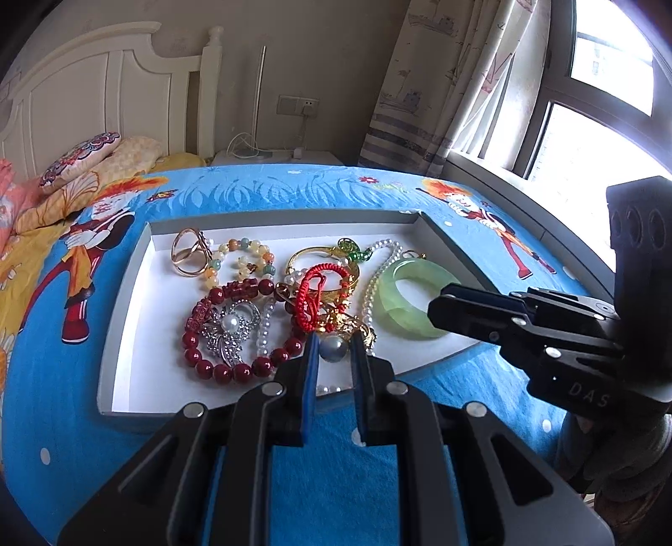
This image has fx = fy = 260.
Which is the more distant of the large grey pearl at (334, 347) and the silver rhinestone brooch at (229, 326)? Answer in a sentence.
The silver rhinestone brooch is the more distant one.
Need to know if the nightstand at (273, 158) is further from the camera than the bed at (294, 483).
yes
How much deeper does the curtain at (433, 84) sit in the image than the shallow white tray at (126, 294)? Tell me briefly.
52.2 centimeters.
depth from camera for pixel (195, 276)
Answer in a sentence.
That's 18.6 centimeters.
Pixel (293, 476) or pixel (440, 169): which one is nearer the camera? Answer in a sentence.
The nearer one is pixel (293, 476).
Please compare pixel (313, 408) and pixel (234, 93) and say which is nearer to the camera. Answer in a sentence.
Pixel (313, 408) is closer.
Does pixel (177, 397) appear closer to the camera than pixel (369, 366) in this picture?
no
